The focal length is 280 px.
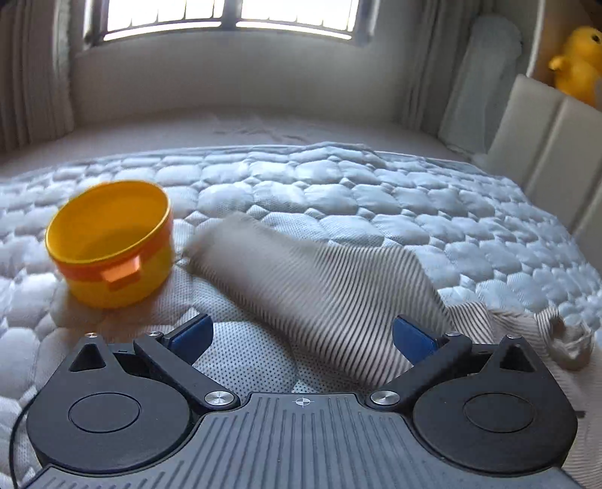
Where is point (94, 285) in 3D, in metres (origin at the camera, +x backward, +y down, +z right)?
(-0.160, 0.026, -0.147)

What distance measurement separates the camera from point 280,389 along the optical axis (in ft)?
0.568

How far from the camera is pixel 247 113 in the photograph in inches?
40.97

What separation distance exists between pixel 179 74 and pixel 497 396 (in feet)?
4.385

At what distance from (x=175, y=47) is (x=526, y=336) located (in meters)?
1.379

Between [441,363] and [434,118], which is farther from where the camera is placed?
[434,118]

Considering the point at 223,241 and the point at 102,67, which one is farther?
the point at 102,67

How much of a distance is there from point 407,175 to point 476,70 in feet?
3.614

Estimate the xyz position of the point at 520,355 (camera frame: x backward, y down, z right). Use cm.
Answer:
(-7.0, 3.7, 7.5)

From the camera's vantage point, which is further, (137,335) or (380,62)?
(380,62)

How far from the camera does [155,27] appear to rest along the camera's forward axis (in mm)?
818

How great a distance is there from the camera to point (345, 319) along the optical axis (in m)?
0.182

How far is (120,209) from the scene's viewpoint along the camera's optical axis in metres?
0.243

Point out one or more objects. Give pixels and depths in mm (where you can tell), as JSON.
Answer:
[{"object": "yellow plastic cup", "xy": [113, 241], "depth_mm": 242}, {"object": "grey-and-white striped garment", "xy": [324, 290], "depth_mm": 203}, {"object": "drawstring", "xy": [568, 339]}, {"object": "quilted mattress", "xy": [339, 196], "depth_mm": 367}]

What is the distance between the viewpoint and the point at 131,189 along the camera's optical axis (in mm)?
237

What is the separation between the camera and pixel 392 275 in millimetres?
197

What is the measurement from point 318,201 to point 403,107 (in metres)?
1.249

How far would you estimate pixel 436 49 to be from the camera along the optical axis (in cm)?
102.1
